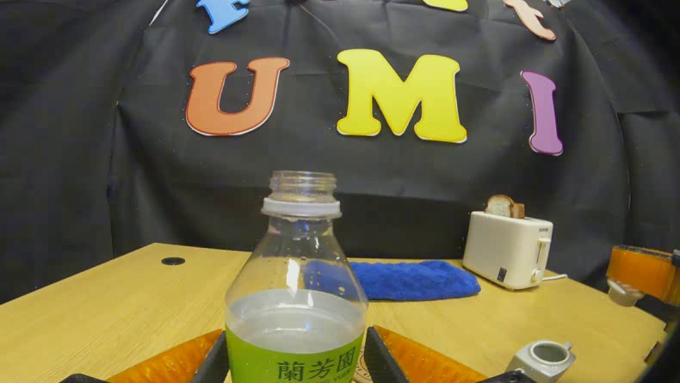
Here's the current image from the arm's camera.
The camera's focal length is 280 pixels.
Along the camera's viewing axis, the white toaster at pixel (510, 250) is 0.45 m out.
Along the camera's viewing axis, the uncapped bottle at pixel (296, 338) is 0.09 m out.
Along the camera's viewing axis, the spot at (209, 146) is 0.62 m out.
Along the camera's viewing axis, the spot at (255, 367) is 0.09 m out.
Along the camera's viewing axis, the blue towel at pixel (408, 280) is 0.43 m out.
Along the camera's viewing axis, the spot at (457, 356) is 0.23 m out.
